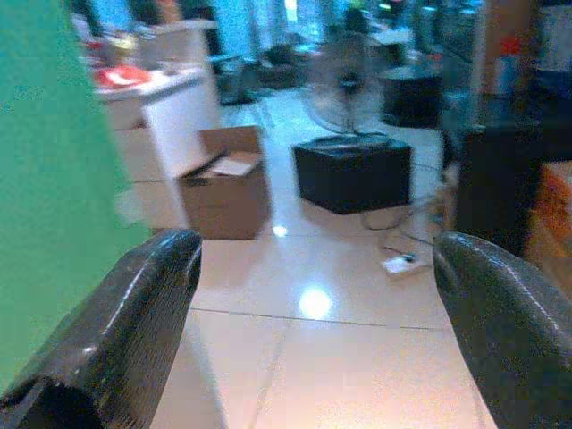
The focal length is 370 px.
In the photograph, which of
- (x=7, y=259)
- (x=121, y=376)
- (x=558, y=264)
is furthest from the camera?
(x=558, y=264)

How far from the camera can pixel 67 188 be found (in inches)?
14.26

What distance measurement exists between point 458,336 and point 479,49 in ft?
4.32

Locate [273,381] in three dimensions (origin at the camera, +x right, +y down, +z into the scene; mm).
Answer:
(-45, 419, 936)

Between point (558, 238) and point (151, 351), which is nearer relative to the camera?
point (151, 351)

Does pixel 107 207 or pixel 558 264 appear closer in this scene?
pixel 107 207

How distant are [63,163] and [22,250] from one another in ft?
0.30

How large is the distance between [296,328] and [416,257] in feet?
1.55

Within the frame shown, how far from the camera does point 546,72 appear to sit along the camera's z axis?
3.412 feet

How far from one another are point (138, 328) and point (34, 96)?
14.17 inches

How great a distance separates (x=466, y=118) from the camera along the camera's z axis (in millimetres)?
982

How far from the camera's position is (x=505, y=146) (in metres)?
0.91

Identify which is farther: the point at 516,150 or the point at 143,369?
the point at 516,150

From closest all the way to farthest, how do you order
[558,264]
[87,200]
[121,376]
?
[121,376]
[87,200]
[558,264]

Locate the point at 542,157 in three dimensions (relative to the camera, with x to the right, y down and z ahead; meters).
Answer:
(0.633, -0.155, 0.906)

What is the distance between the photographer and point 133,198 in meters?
0.45

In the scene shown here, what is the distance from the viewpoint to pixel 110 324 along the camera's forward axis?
2.40 inches

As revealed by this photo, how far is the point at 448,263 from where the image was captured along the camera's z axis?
0.09m

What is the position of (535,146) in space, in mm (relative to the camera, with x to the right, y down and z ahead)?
(611, -182, 897)

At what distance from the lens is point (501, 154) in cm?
92.3

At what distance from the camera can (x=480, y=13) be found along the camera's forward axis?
1094 millimetres

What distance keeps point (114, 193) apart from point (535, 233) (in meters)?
1.01

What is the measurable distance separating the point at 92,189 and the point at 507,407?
0.42 metres
